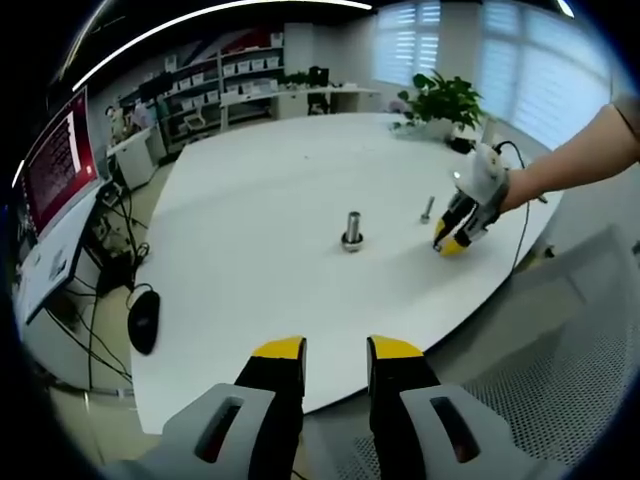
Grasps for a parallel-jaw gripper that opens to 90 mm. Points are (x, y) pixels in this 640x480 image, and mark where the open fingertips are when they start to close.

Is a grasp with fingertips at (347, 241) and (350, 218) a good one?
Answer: Yes

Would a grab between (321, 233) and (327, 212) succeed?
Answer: No

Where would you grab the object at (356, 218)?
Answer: [[339, 223], [366, 236]]

